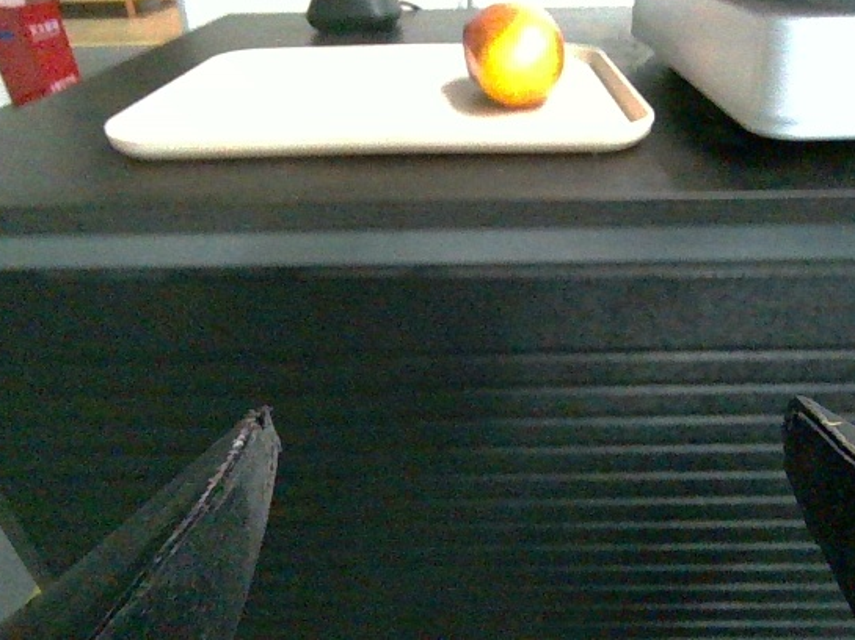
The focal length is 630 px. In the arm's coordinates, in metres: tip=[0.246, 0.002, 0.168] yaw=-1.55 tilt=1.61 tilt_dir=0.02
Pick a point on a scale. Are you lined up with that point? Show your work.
Scale: pixel (816, 35)
Spot straight below the gripper: (514, 604)
Offset right in the picture ≈ 0.139 m
Offset up in the picture ≈ 0.204 m
Picture right, in the arm's axes = (cos(yaw), sin(yaw)) = (cos(-1.55), sin(-1.55)) = (0.021, -1.000)
Picture up, in the arm's axes = (-sin(yaw), cos(yaw)) = (1.000, 0.021)
Move = offset right × picture right + offset up × picture up = 0.139 × (0.021, -1.000) + 0.204 × (1.000, 0.021) = (0.207, -0.135) m
Target = tip + move = (0.246, 0.002) + (0.207, -0.135) = (0.453, -0.133) m
Length of the move = √(0.207² + (-0.135)²) = 0.247 m
Lined up (within 0.02 m)? 0.247 ≥ 0.02, so no
